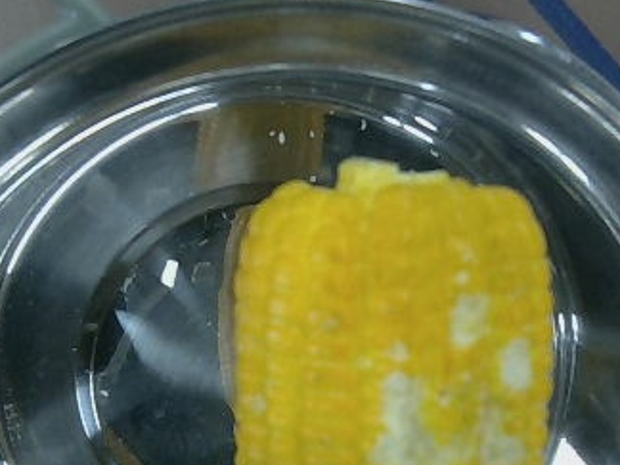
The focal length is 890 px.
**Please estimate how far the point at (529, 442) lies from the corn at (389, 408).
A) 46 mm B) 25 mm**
B) 25 mm

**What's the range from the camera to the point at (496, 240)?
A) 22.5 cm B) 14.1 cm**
B) 14.1 cm

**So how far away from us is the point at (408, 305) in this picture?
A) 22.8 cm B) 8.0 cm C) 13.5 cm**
C) 13.5 cm

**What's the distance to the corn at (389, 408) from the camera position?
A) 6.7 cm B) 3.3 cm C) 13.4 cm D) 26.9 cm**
C) 13.4 cm

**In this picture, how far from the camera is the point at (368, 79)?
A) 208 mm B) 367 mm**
A) 208 mm

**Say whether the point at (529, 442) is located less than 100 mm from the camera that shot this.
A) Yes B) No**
B) No

